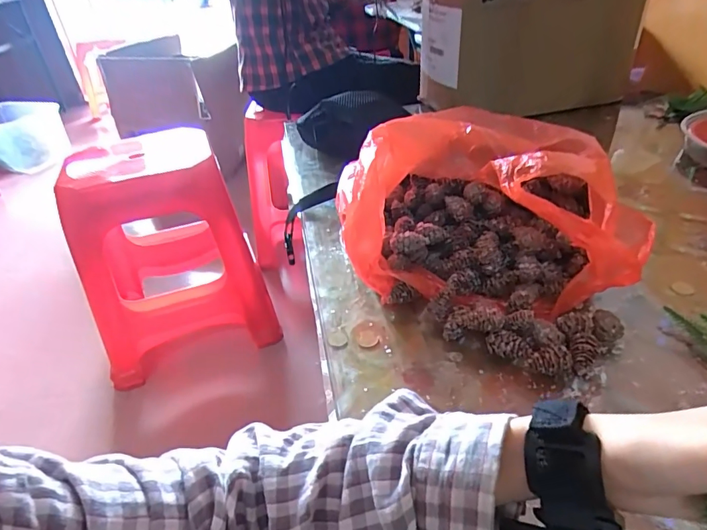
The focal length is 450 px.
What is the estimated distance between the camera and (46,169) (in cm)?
217.5

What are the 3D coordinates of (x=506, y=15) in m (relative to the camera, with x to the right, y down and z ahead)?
(0.254, -0.414, 0.753)

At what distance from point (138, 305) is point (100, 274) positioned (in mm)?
103

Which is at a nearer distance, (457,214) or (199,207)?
(457,214)

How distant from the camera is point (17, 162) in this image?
2149 mm

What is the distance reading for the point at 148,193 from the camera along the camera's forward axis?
2.917ft

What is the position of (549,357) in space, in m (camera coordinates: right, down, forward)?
(0.159, 0.075, 0.368)

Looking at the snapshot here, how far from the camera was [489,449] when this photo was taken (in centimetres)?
23.3

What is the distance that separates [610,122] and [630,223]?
1.882ft

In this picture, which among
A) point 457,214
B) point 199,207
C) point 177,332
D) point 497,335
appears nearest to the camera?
point 497,335

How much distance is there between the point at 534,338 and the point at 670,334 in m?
0.133

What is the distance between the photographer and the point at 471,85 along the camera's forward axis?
866mm

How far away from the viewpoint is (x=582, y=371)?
0.365m

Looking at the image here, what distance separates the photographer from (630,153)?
700mm

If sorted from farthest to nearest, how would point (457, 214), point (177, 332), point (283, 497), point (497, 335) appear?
point (177, 332), point (457, 214), point (497, 335), point (283, 497)

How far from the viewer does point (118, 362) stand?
106.6 cm

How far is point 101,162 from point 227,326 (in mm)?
470

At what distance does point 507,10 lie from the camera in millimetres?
752

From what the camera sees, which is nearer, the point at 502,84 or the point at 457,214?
the point at 457,214

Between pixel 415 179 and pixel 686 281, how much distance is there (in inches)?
11.54

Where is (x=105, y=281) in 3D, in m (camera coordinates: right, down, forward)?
(-0.520, 0.036, 0.952)

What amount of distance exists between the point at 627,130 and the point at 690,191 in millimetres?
240

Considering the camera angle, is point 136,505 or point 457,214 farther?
point 457,214
